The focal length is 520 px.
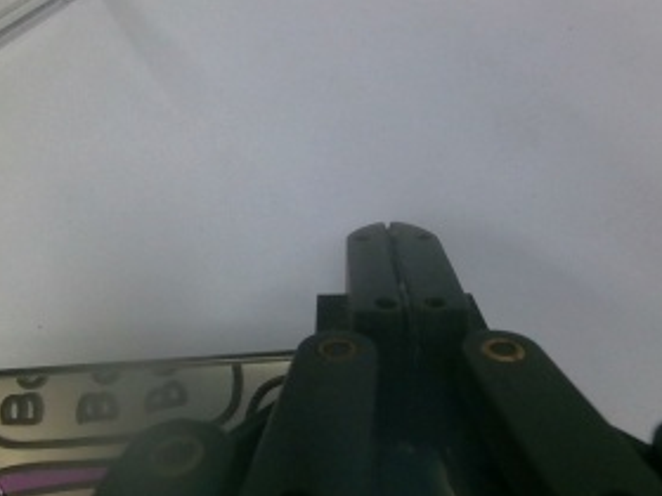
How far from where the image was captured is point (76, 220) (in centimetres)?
12.3

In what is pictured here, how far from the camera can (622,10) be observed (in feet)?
0.426

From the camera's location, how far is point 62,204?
125mm

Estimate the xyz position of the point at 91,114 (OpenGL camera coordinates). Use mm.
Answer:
(-61, 34, -130)

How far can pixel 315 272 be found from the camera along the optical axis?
11.7cm

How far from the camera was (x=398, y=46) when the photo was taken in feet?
0.429

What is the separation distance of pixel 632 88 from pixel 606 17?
21mm

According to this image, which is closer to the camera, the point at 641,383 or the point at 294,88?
the point at 641,383

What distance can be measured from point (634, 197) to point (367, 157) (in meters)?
0.063

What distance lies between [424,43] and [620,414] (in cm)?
9.8

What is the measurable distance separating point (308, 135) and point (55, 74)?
2.73 inches

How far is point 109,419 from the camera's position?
0.276ft

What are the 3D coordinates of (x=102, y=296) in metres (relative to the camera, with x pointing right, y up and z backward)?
(-0.052, -0.011, -0.118)

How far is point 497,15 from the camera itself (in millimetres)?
132

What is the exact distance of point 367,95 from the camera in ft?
0.419

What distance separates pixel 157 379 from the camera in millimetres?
85

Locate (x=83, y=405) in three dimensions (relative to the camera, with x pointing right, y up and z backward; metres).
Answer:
(-0.040, -0.025, -0.084)

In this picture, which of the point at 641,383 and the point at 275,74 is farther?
the point at 275,74

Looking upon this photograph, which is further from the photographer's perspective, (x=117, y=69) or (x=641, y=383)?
(x=117, y=69)

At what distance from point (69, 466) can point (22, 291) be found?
5.3cm

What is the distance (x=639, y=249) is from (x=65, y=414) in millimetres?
120
